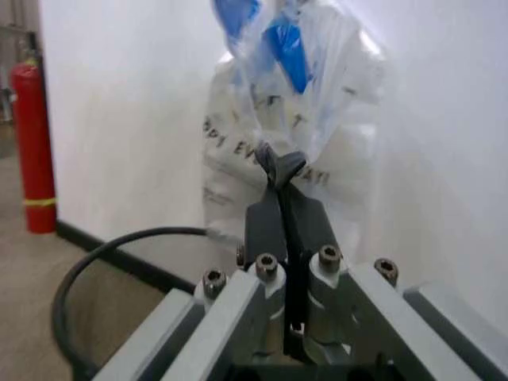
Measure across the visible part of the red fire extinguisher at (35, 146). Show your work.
Actual span ≈ 9.7 cm
Endpoints: (19, 148), (49, 145)
Span in the image = √((49 − 19)² + (148 − 145)²) = 30 px
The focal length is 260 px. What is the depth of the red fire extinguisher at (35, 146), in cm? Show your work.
Depth = focal length × actual span / span in the image = 260 × 9.7 / 30 = 84.1 cm
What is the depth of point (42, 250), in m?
0.821
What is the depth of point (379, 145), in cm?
44.5
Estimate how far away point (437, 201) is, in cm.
42.2
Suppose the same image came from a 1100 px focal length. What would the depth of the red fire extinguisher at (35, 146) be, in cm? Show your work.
Depth = focal length × actual span / span in the image = 1100 × 9.7 / 30 = 355.7 cm
